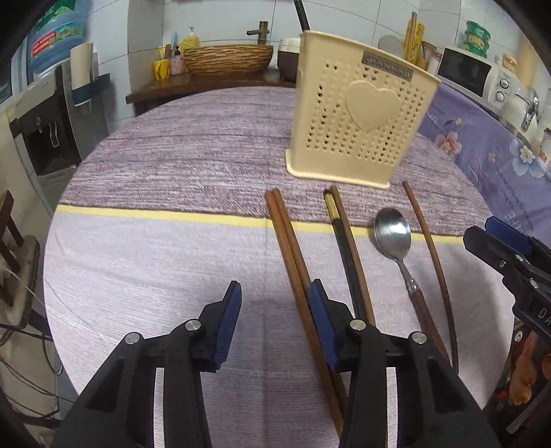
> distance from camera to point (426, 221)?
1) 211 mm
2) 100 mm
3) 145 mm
1
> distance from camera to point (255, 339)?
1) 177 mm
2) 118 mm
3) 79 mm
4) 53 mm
2
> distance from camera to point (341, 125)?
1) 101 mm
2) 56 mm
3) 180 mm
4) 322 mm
3
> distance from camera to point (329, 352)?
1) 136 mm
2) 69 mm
2
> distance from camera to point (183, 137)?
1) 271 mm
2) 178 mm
1
